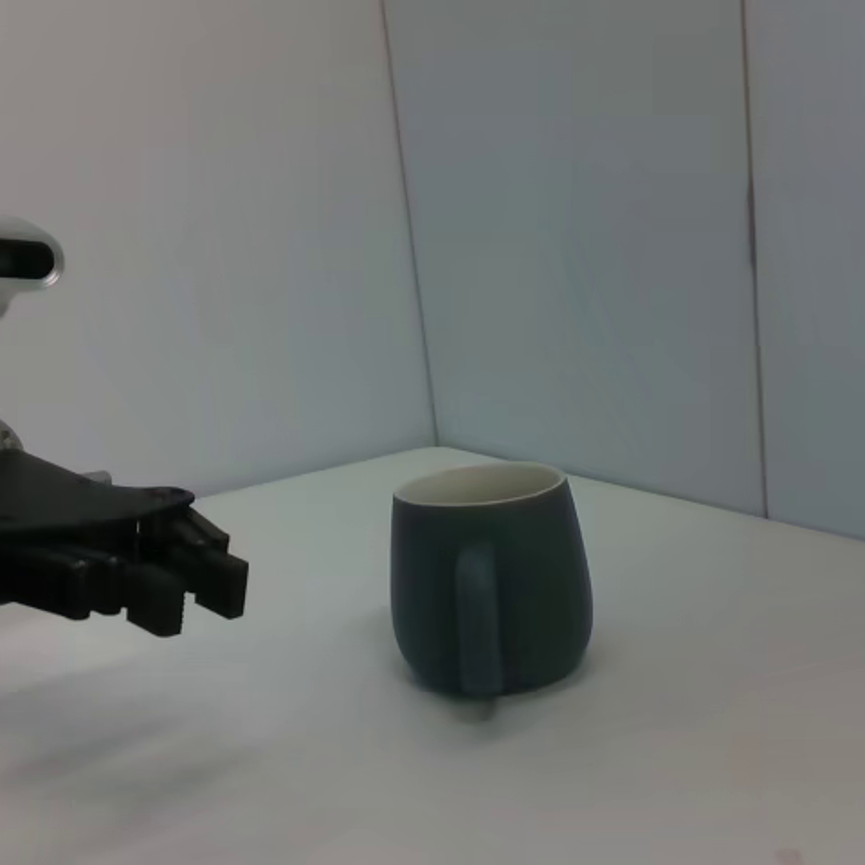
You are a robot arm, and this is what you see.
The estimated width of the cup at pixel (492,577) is 91 mm.
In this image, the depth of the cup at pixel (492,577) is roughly 464 mm.
